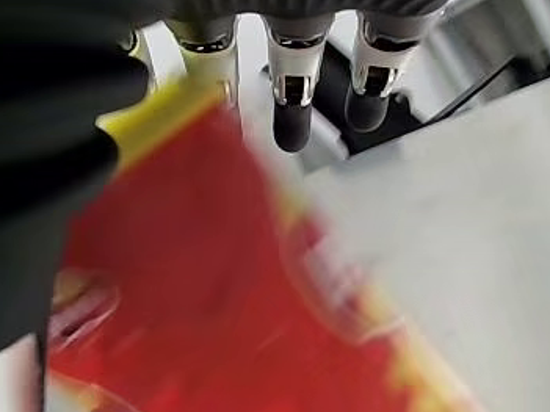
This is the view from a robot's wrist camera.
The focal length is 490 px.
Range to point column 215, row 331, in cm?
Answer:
11.1
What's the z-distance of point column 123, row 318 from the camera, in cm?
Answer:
10.4
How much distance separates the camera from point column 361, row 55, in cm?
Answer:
12.3
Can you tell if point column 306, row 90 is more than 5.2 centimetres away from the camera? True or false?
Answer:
True.
